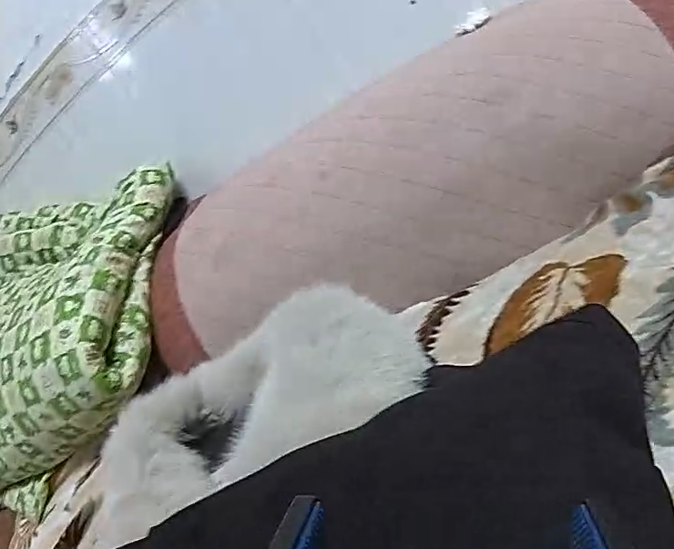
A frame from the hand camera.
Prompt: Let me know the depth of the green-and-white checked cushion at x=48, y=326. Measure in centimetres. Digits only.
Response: 63.5

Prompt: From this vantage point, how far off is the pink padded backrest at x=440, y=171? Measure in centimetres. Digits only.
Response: 56.2

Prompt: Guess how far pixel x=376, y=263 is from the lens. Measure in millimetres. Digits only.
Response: 591

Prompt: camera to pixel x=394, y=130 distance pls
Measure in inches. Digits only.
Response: 23.3

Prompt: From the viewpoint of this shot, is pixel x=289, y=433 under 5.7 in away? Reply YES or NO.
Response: NO

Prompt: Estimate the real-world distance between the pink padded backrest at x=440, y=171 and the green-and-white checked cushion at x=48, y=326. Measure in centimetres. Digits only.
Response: 49.8

